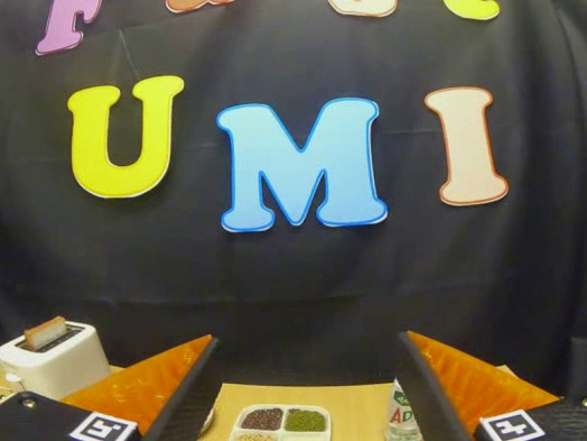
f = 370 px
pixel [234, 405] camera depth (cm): 60
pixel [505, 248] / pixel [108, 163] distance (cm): 92
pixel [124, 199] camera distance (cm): 76
